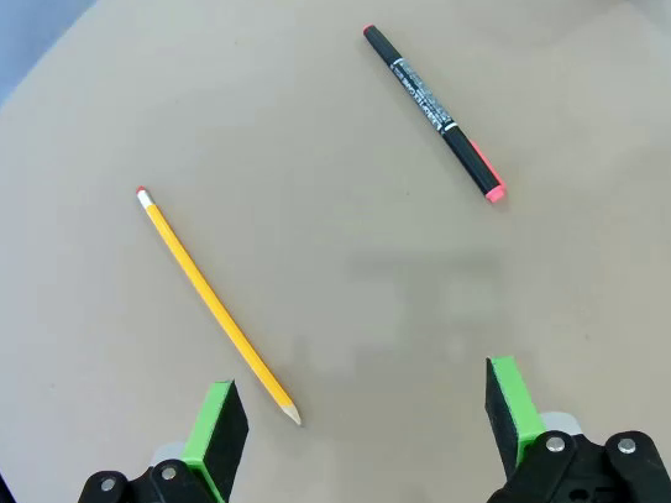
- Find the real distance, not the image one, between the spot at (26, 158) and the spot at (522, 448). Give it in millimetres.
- 405 mm.
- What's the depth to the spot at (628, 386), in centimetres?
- 21.3 cm.
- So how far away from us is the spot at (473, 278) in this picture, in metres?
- 0.239 m.
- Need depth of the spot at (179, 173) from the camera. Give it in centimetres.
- 28.2 cm.
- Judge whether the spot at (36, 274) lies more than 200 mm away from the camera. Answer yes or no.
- Yes.
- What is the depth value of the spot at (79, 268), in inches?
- 11.5 in.
